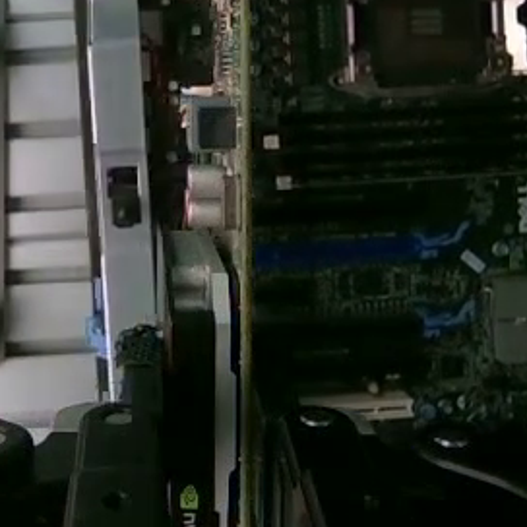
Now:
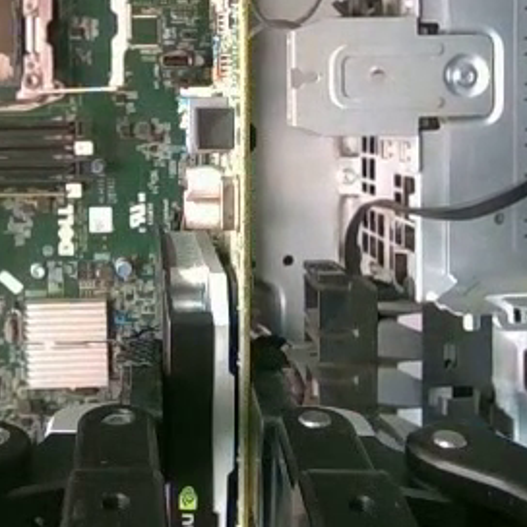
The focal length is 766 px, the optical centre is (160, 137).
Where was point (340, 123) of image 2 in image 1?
out of view
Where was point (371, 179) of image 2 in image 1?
out of view
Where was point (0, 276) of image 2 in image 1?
[463, 255]
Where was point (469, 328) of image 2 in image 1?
out of view
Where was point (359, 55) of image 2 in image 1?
out of view
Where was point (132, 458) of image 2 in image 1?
on the gripper
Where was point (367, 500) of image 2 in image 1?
on the gripper
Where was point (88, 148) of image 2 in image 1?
out of view
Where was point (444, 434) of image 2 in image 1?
on the gripper
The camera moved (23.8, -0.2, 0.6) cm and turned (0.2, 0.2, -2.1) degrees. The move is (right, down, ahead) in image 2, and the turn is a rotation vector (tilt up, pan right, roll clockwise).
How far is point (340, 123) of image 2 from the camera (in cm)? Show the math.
Same point in image 1: out of view, so can't triangulate
Estimated depth ≈ 31.6 cm
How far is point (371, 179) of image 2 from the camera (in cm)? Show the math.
Same point in image 1: out of view, so can't triangulate
Estimated depth ≈ 38.9 cm
